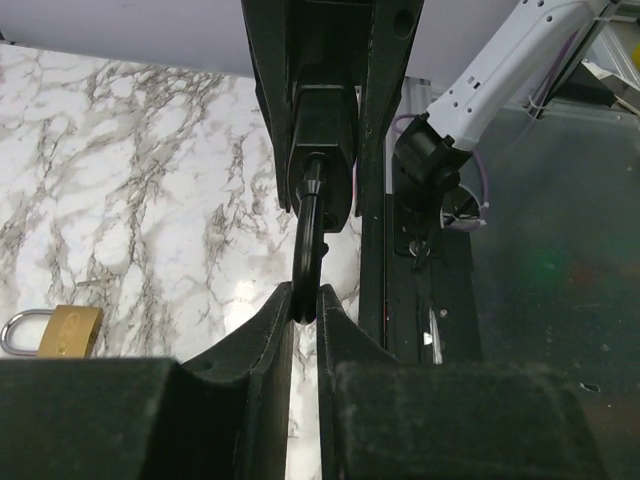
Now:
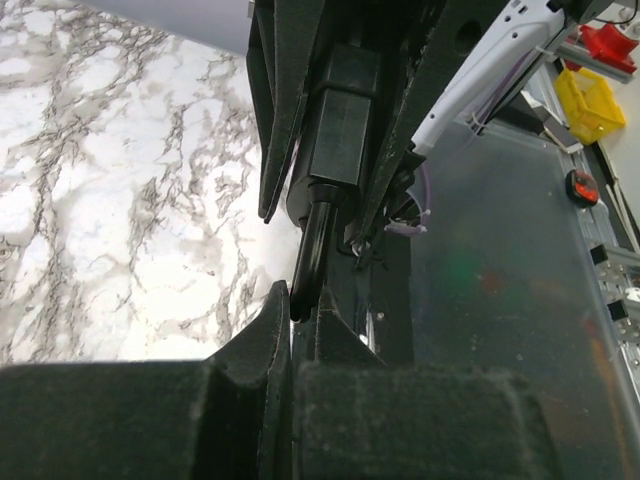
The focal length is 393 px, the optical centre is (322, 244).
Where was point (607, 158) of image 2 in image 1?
out of view
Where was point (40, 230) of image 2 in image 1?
[134, 260]
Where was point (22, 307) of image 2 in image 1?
[125, 325]
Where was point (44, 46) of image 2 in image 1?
[126, 106]
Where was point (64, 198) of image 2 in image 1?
[150, 231]
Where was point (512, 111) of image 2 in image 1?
[574, 87]
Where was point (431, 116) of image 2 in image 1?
[467, 109]
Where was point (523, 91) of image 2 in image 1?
[586, 63]
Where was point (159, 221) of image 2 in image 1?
[228, 242]
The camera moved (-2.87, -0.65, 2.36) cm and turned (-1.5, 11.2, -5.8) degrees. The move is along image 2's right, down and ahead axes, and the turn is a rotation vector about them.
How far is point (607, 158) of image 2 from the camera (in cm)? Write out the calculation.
Same point in image 1: out of view, so can't triangulate
Estimated depth ≈ 251.5 cm
